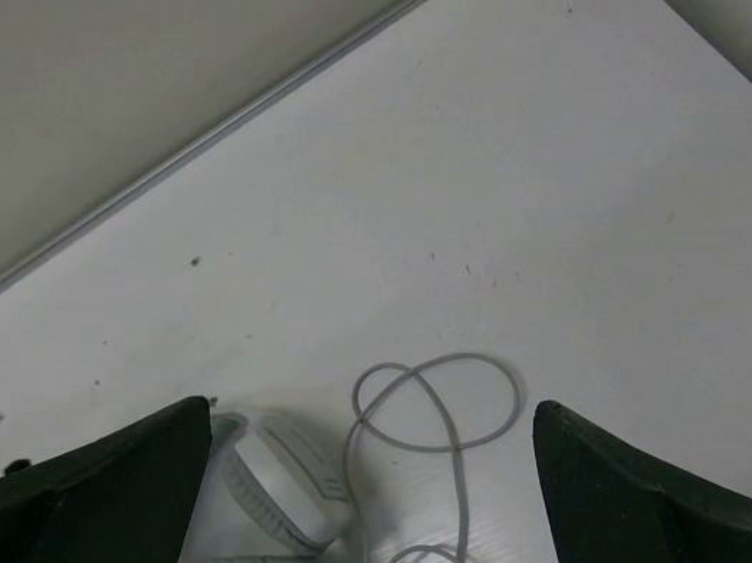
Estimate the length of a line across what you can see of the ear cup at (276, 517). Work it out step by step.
Physical span ≈ 9.4 cm
Endpoints: (222, 464), (314, 554)
Span in the image = √((314 - 222)² + (554 - 464)²) = 129 px
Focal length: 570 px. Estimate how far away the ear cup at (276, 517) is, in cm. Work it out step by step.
Depth = focal length · physical span / span in the image = 570 · 9.4 / 129 = 41.5 cm
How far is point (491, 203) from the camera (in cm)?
50.3
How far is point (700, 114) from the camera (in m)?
0.455
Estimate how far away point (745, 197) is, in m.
0.420
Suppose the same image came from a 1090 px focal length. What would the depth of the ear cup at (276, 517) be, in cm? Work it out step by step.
Depth = focal length · physical span / span in the image = 1090 · 9.4 / 129 = 79.4 cm
